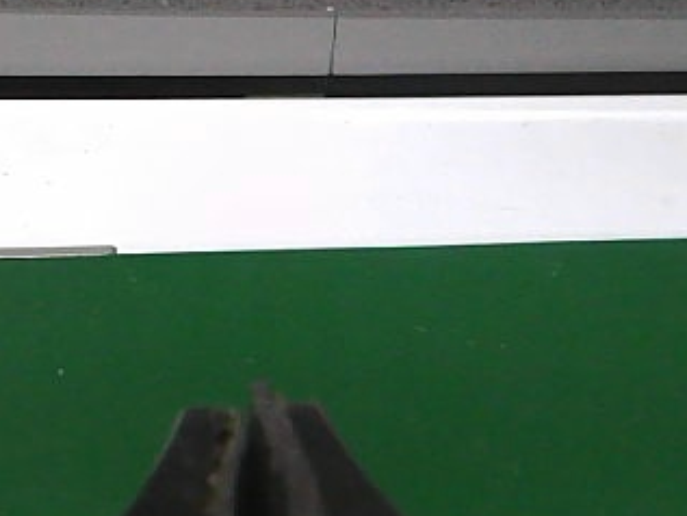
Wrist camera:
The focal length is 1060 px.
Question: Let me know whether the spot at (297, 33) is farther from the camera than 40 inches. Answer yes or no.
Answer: no

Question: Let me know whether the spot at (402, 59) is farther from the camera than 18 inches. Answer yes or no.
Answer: yes

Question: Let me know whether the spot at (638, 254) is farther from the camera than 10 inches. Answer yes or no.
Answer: yes

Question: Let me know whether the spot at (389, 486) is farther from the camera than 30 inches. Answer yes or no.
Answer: no

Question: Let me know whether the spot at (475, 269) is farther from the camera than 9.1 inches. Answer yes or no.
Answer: yes

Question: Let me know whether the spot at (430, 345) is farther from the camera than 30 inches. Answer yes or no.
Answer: no

